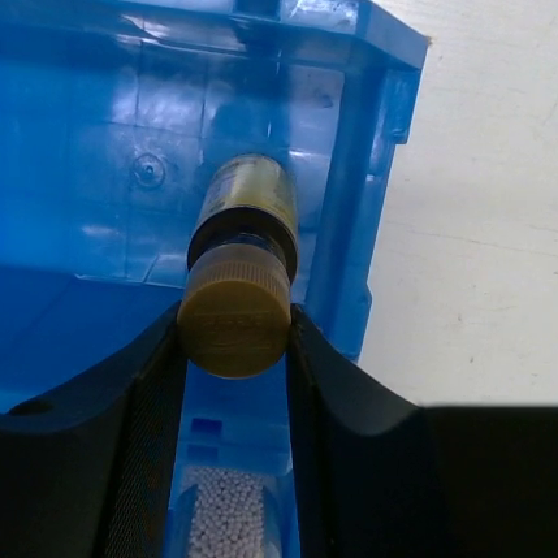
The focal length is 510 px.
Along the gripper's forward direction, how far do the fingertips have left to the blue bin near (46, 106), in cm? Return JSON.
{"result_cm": 14}
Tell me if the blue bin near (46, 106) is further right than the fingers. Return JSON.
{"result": false}
